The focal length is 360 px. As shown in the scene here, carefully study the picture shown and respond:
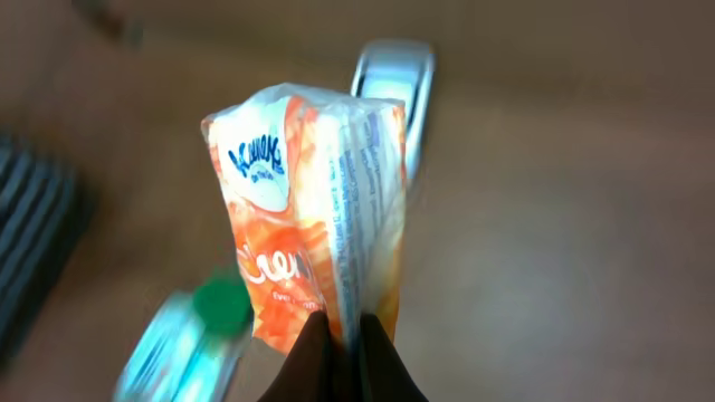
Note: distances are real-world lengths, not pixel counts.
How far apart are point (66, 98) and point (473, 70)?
74.1cm

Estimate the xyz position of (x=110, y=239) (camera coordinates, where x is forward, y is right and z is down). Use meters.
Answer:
(0.532, -0.362, 0.060)

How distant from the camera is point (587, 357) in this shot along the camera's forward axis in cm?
35.6

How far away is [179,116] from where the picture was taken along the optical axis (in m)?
0.606

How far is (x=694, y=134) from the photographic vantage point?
0.381m

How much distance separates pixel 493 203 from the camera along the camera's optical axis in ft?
1.438

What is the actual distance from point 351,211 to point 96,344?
546 millimetres

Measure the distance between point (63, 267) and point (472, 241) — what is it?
0.578 meters

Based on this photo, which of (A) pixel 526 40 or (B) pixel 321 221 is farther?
(A) pixel 526 40

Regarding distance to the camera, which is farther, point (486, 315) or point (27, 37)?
point (27, 37)

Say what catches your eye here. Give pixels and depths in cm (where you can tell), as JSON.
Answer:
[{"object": "scanner", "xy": [391, 92]}, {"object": "orange packet", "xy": [314, 213], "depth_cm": 8.0}]

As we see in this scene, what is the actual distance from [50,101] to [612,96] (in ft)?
3.021

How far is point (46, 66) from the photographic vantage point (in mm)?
728

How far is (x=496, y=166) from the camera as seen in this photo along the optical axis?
1.499 ft

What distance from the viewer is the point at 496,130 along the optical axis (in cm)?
47.8

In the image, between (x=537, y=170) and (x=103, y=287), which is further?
(x=103, y=287)

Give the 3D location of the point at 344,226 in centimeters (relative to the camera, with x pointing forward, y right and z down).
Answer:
(8.0, -0.2, 0.6)

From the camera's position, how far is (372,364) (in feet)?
0.219
